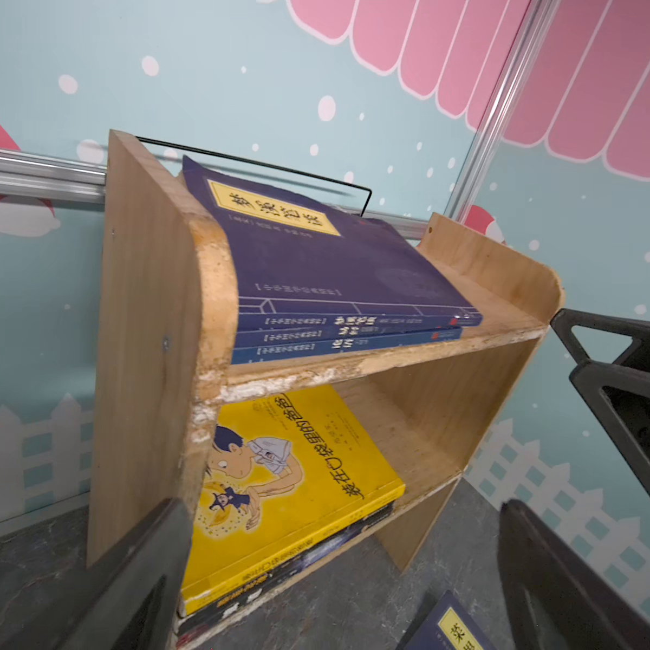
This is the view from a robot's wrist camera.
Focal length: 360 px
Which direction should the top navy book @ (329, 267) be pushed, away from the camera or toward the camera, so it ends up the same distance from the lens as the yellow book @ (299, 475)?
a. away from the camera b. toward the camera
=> a
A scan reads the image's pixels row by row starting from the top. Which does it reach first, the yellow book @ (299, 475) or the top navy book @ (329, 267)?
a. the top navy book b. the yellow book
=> a
